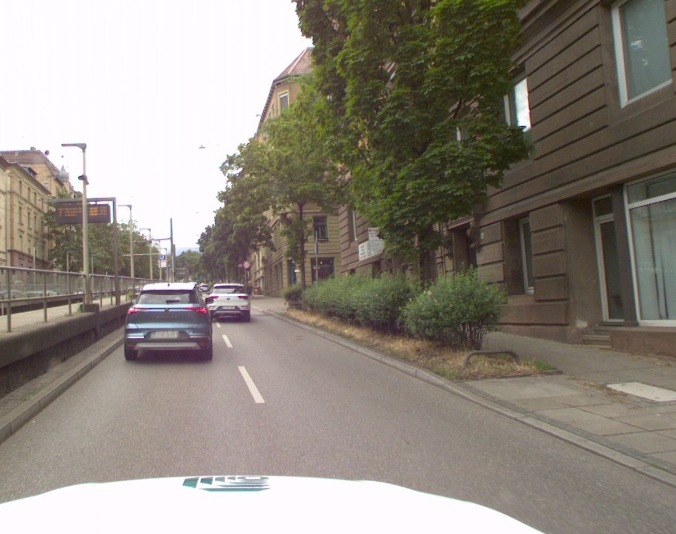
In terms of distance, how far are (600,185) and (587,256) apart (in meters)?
1.57

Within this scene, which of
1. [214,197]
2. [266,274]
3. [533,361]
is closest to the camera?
[533,361]

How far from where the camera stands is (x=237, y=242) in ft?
139

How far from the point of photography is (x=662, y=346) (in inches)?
375

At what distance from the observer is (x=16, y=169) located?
56.3 m

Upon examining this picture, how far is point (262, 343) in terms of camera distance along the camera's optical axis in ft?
43.4

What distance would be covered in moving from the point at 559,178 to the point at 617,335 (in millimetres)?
3349

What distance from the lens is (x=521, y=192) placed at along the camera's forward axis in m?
13.1

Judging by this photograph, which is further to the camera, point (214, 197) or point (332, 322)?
point (214, 197)

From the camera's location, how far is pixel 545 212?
39.9 ft

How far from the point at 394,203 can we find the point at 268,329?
27.4 feet

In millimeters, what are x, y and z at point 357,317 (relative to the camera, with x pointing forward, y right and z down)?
(13186, 311, 1216)

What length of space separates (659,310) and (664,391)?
3.50m

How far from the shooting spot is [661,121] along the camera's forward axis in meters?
9.73

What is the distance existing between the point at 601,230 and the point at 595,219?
234mm

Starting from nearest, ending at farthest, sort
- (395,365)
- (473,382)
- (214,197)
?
(473,382)
(395,365)
(214,197)

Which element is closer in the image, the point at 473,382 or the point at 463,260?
the point at 473,382

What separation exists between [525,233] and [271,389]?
27.5 ft

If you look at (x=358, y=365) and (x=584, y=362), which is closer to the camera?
(x=584, y=362)

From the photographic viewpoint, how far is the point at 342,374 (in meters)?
9.03

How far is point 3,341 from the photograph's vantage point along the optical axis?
18.7 ft

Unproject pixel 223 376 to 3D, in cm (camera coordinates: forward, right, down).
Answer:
(845, -194, 178)

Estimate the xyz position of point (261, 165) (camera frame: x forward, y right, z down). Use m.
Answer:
(20.36, -3.11, -3.91)
